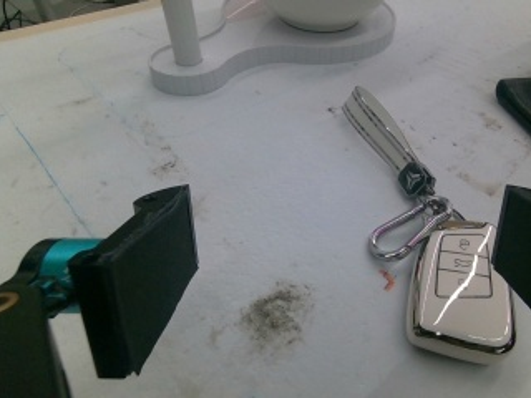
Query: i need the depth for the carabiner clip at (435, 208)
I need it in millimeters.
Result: About 181 mm
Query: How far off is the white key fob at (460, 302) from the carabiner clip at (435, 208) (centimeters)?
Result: About 5.1 cm
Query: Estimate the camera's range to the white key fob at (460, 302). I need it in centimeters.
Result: About 14.7 cm
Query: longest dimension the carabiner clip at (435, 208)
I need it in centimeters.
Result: About 4.7 cm
